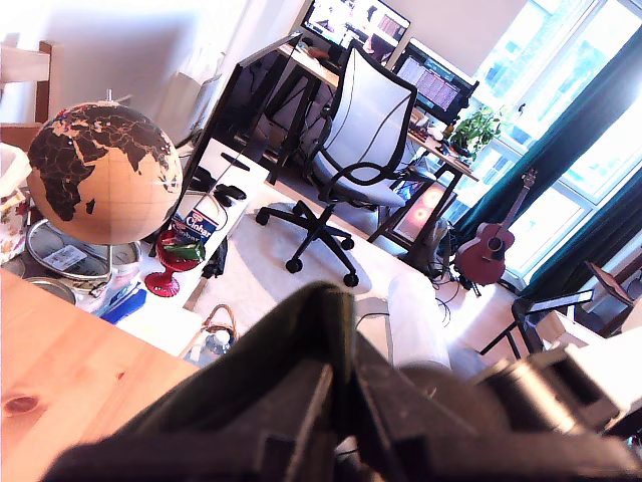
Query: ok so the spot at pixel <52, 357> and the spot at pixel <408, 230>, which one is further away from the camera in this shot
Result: The spot at pixel <408, 230>.
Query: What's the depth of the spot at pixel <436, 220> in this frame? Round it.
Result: About 3.6 metres.
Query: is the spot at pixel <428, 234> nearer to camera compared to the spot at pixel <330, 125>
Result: No.
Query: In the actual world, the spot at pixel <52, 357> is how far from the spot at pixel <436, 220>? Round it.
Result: About 3.3 metres.
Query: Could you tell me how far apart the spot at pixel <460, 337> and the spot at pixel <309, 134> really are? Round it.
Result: About 2.0 metres.
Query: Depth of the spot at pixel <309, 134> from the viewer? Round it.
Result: About 3.6 metres.
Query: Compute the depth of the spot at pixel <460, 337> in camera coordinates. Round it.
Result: About 3.4 metres.
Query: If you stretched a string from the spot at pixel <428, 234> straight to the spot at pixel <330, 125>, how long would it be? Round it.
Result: About 1.5 metres.
